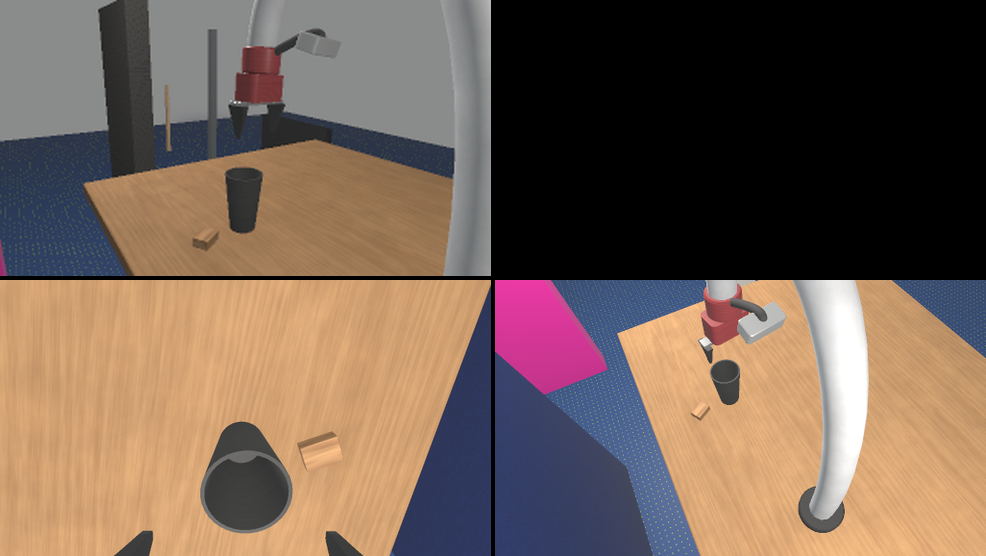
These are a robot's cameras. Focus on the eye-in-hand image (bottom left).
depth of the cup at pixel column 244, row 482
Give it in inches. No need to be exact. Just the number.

12

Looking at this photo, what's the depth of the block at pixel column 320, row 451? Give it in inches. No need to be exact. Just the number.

13

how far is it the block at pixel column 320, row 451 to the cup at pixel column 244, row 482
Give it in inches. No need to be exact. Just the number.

3

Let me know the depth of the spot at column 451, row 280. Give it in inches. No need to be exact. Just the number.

12

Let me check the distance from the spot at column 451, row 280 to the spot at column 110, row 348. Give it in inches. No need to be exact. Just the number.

13

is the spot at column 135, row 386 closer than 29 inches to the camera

Yep

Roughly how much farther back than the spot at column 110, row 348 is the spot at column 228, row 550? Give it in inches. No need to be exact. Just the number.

3

